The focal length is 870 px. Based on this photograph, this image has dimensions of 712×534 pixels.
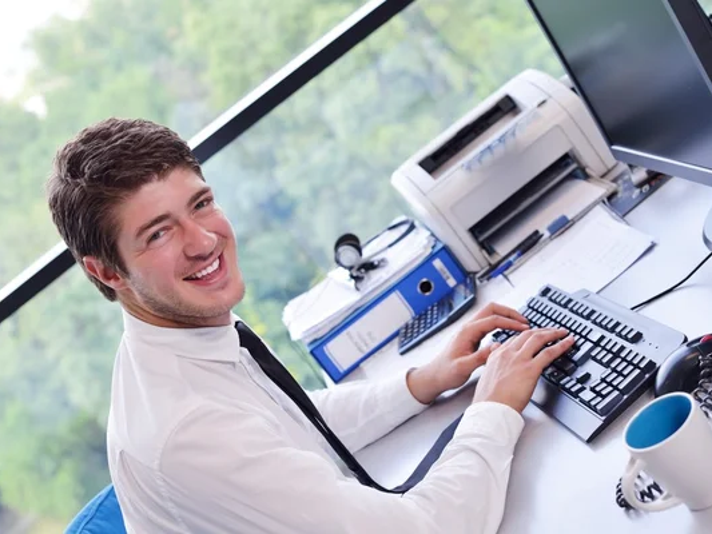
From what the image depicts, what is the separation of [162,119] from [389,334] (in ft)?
4.05

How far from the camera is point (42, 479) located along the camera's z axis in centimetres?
279

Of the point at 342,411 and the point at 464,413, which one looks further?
the point at 342,411

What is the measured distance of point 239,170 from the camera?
2638 mm

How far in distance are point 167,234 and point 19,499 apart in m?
1.89

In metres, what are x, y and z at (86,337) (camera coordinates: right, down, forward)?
(-0.85, 0.22, 2.74)

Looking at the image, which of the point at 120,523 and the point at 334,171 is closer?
the point at 120,523

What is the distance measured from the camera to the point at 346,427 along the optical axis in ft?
5.12

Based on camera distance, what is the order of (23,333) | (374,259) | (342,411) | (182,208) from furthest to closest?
(23,333)
(374,259)
(342,411)
(182,208)

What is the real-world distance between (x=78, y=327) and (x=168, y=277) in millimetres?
1544

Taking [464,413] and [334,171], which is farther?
[334,171]

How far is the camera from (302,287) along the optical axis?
2.75 meters

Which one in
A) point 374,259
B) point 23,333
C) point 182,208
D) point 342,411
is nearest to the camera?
point 182,208

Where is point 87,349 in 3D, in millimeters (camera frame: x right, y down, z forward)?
(-849, 260, 2756)

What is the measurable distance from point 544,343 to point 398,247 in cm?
76

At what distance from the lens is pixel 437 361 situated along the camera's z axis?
4.94ft

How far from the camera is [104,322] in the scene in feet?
9.04

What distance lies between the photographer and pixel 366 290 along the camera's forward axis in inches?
75.2

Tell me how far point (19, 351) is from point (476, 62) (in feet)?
5.52

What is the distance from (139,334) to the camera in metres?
1.30

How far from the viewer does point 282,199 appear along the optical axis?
273 cm

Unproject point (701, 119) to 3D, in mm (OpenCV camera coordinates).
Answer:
(456, -195, 1135)

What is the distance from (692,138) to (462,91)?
1643 mm
